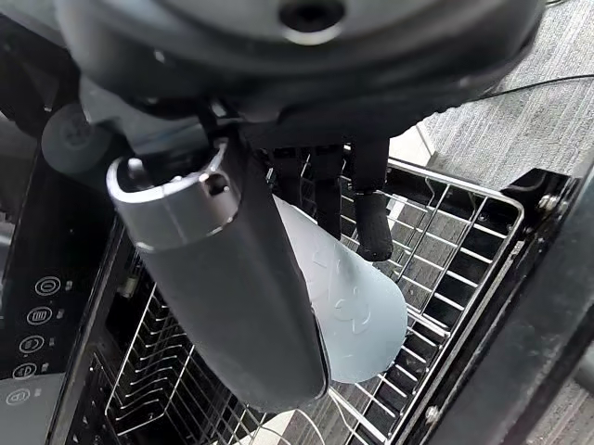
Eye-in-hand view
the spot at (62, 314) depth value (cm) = 21.1
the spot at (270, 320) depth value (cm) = 7.5
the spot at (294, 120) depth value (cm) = 6.5
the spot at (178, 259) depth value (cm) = 6.1
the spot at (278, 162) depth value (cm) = 14.5
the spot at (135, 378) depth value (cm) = 40.4
